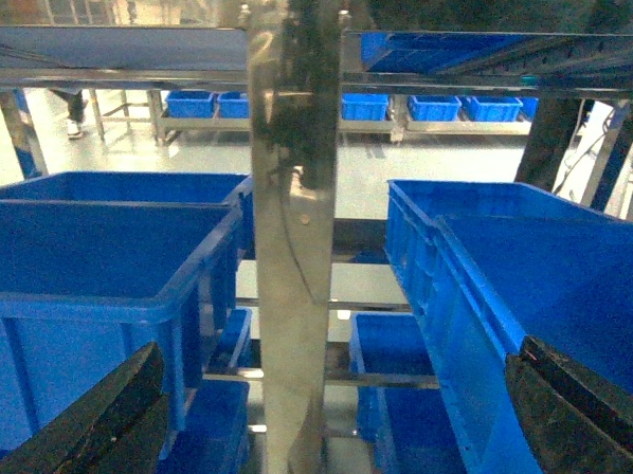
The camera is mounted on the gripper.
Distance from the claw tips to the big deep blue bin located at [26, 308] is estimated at 0.326 m.
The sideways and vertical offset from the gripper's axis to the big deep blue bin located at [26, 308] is 0.224 m left and 0.138 m down.
